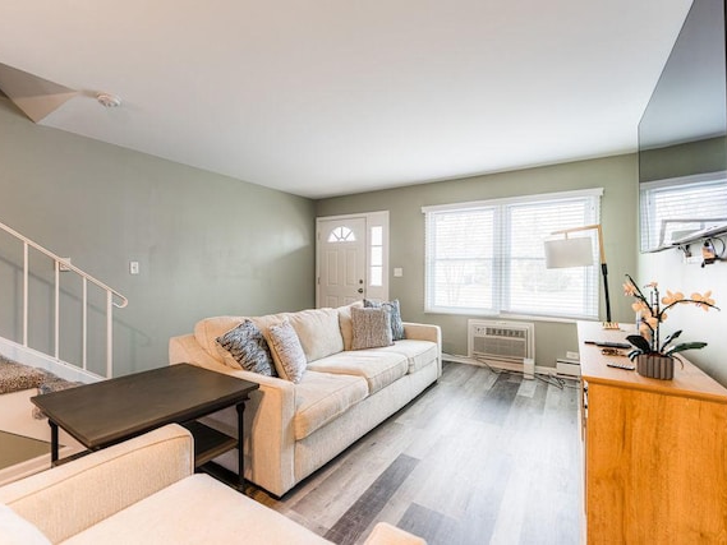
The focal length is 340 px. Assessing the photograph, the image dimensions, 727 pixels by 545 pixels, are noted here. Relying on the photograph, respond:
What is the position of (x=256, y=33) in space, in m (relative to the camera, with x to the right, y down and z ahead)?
(-0.56, -1.25, 1.73)

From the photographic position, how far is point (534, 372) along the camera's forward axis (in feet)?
13.0

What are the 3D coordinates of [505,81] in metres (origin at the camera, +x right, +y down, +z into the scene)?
(0.92, -1.24, 2.21)

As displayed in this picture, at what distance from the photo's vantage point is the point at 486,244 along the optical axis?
4.33 metres

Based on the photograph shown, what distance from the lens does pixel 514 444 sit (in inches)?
94.5

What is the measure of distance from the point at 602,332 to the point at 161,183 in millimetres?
4308

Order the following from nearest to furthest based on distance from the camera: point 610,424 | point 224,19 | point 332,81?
1. point 610,424
2. point 224,19
3. point 332,81

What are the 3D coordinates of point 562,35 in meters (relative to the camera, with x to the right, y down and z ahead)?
(1.04, -1.25, 1.79)

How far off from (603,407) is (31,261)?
13.0 ft

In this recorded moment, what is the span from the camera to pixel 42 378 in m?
1.95

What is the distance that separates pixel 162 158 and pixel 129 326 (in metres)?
1.82

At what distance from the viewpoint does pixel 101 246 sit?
313 cm

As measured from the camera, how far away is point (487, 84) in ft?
7.37

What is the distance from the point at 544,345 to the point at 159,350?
14.2 feet

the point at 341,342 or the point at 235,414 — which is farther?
the point at 341,342

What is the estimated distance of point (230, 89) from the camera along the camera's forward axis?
7.41ft

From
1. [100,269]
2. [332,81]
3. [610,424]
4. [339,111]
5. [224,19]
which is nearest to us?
[610,424]

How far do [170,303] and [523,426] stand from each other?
366 cm

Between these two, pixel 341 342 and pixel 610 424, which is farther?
pixel 341 342

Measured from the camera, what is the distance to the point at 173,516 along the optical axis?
989 mm

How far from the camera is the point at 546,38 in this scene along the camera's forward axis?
1819mm

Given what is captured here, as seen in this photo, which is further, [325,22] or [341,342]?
[341,342]

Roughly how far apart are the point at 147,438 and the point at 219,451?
0.58m
